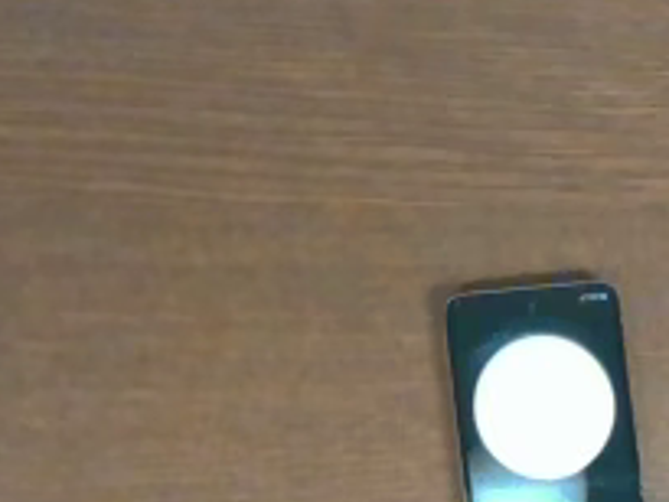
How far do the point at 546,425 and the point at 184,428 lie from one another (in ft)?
0.449

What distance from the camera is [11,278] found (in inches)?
16.52

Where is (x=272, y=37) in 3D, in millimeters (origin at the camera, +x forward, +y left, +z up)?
(441, 21, 82)

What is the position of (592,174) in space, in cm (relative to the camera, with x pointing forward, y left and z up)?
(43.3, -10.6, 3.2)

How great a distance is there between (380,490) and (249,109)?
0.512 ft

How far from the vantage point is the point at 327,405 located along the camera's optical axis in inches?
16.20

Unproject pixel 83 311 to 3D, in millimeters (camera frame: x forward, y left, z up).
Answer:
(417, 90, -24)

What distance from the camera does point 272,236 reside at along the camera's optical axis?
16.72 inches

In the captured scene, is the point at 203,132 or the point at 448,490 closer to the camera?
the point at 448,490

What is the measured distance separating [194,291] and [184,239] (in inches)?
0.80

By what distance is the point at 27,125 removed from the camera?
1.416ft

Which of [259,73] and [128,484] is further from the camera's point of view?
[259,73]

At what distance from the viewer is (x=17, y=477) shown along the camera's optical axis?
40.4 cm

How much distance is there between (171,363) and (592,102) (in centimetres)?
19.8

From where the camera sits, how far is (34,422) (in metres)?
0.409

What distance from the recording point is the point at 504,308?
0.415 m

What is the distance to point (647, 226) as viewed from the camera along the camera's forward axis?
0.429m

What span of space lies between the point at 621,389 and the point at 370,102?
15.2 cm

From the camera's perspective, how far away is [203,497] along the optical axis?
0.404 metres

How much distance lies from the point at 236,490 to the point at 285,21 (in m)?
0.184

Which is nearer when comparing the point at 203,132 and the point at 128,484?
the point at 128,484
